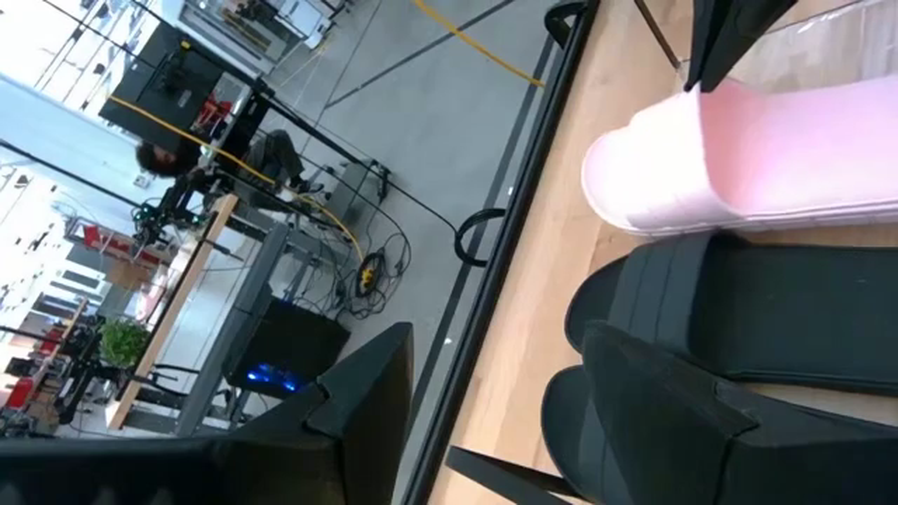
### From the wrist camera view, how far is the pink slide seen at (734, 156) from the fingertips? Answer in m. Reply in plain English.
Right now, the pink slide seen at (734, 156) is 0.303 m from the gripper tips.

